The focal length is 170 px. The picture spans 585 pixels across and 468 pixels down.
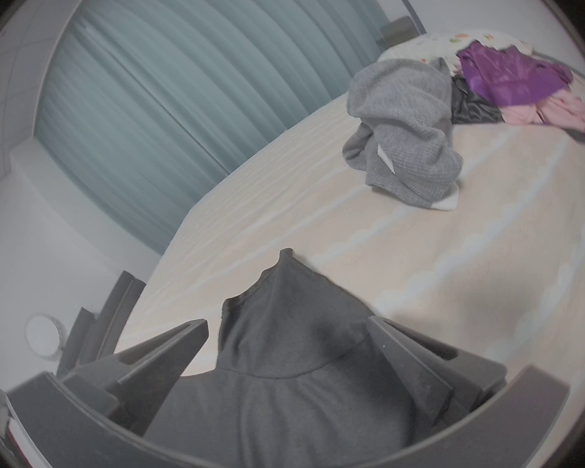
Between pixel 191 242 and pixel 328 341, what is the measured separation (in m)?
0.602

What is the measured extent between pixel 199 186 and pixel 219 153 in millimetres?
370

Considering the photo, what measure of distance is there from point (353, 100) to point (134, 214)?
2.309 metres

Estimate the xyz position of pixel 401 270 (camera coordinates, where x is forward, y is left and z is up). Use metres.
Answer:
(0.136, -0.094, -0.031)

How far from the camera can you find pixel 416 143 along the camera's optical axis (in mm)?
136

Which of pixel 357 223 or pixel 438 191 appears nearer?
pixel 438 191

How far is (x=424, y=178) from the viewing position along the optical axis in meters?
0.130

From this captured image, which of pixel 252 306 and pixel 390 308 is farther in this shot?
pixel 252 306

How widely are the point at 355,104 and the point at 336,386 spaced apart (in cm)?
30.8

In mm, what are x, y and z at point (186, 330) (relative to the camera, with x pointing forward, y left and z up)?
(69, 50, -46)

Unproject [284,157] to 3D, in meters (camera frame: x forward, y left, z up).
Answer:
(0.554, 0.026, 0.255)

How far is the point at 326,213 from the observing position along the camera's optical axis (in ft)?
0.795

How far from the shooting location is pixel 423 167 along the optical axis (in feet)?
0.415

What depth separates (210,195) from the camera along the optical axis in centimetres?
102.4

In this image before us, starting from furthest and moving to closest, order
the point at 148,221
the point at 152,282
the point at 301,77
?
the point at 148,221 > the point at 301,77 > the point at 152,282

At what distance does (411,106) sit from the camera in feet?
0.450

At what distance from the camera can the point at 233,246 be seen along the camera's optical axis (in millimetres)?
348

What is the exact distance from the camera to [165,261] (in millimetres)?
687

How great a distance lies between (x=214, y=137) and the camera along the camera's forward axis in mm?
1148

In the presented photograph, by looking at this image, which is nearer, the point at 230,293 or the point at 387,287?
the point at 387,287

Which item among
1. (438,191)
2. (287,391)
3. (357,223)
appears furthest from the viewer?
(357,223)

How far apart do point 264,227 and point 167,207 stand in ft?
5.665

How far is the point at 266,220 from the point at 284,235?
0.262ft
